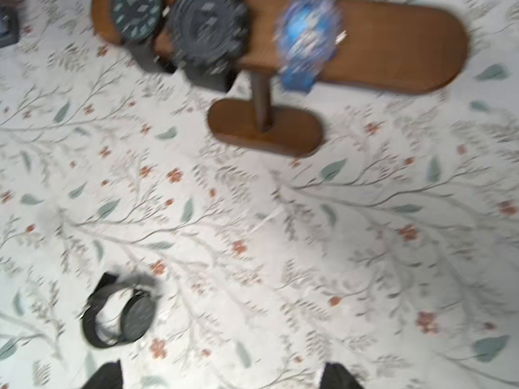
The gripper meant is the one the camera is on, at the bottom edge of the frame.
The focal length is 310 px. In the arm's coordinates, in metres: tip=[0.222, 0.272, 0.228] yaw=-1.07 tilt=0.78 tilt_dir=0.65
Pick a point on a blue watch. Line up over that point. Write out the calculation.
Blue watch: pixel (308, 32)
Spot straight below the gripper: (259, 332)
Error right in the image: about 0.041 m
Error up in the image: about 0.165 m
Image right, in the arm's axes = (cos(yaw), sin(yaw)) = (cos(-1.07), sin(-1.07)) = (0.480, -0.877)
Image up, in the arm's axes = (-sin(yaw), cos(yaw)) = (0.877, 0.480)
Move = error right * image right + error up * image up = 0.041 * (0.480, -0.877) + 0.165 * (0.877, 0.480) = (0.164, 0.043) m
New position = tip + move = (0.222, 0.272) + (0.164, 0.043) = (0.386, 0.315) m
Length of the move = sqrt(0.164^2 + 0.043^2) = 0.170 m
Lined up to begin with (within 0.02 m)? 0.170 >= 0.02, so no
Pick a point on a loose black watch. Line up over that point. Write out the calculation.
Loose black watch: pixel (121, 315)
Spot straight below the gripper: (259, 332)
Error right in the image: about -0.122 m
Error up in the image: about 0.014 m
Image right, in the arm's axes = (cos(yaw), sin(yaw)) = (cos(-1.07), sin(-1.07)) = (0.480, -0.877)
Image up, in the arm's axes = (-sin(yaw), cos(yaw)) = (0.877, 0.480)
Move = error right * image right + error up * image up = -0.122 * (0.480, -0.877) + 0.014 * (0.877, 0.480) = (-0.046, 0.114) m
New position = tip + move = (0.222, 0.272) + (-0.046, 0.114) = (0.176, 0.386) m
Length of the move = sqrt((-0.046)^2 + 0.114^2) = 0.123 m
Lined up to begin with (within 0.02 m)? 0.123 >= 0.02, so no
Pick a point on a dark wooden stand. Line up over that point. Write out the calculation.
Dark wooden stand: pixel (396, 52)
Spot straight below the gripper: (259, 332)
Error right in the image: about 0.093 m
Error up in the image: about 0.158 m
Image right, in the arm's axes = (cos(yaw), sin(yaw)) = (cos(-1.07), sin(-1.07)) = (0.480, -0.877)
Image up, in the arm's axes = (-sin(yaw), cos(yaw)) = (0.877, 0.480)
Move = error right * image right + error up * image up = 0.093 * (0.480, -0.877) + 0.158 * (0.877, 0.480) = (0.183, -0.006) m
New position = tip + move = (0.222, 0.272) + (0.183, -0.006) = (0.405, 0.266) m
Length of the move = sqrt(0.183^2 + (-0.006)^2) = 0.183 m
Lined up to begin with (within 0.02 m)? 0.183 >= 0.02, so no
